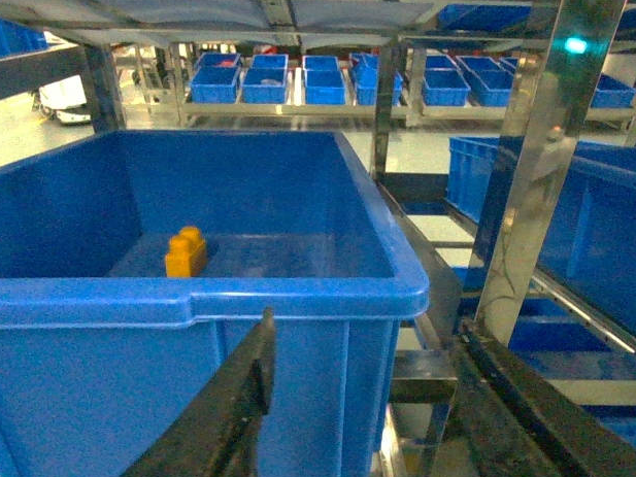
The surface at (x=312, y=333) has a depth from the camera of 8in.
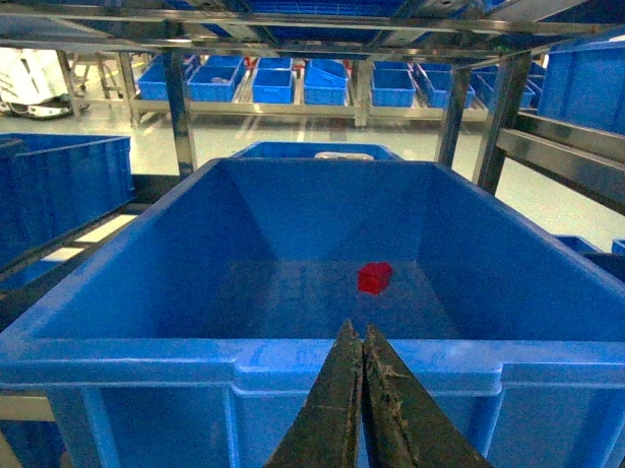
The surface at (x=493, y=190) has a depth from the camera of 39in.
